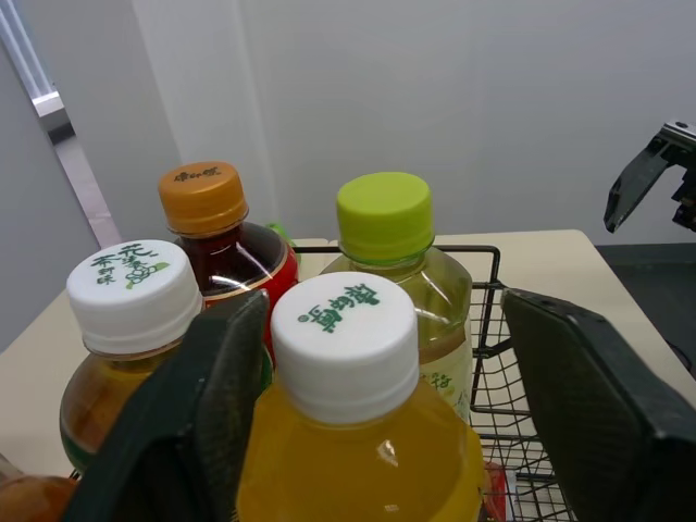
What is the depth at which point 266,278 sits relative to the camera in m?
0.159

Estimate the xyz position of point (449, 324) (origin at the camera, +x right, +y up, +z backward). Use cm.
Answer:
(3.2, -2.0, -14.0)

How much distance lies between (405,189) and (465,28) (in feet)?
2.856

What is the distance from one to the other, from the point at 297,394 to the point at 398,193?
0.217 feet

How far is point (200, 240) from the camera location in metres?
0.153

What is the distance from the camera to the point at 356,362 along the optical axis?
0.074 metres

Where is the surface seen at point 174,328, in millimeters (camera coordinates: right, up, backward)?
(-44, -16, -104)

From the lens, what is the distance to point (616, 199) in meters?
0.230

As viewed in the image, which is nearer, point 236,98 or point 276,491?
point 276,491

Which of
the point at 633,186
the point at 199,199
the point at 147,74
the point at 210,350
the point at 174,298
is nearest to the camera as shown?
the point at 210,350

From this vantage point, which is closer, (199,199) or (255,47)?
(199,199)

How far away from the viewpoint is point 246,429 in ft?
0.256

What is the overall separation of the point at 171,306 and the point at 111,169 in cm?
78.9

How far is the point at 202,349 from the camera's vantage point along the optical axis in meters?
0.069

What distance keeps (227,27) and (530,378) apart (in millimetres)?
914

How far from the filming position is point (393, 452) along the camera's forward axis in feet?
0.279

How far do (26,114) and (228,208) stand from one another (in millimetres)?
772

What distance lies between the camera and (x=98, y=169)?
76.5 centimetres

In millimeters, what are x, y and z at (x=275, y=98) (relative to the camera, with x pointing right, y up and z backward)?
(-160, 340, -876)

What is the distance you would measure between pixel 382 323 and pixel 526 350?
0.033 m

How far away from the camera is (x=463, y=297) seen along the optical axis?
0.475 feet

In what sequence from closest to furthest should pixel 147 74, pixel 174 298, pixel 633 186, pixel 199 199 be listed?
pixel 174 298 < pixel 199 199 < pixel 633 186 < pixel 147 74
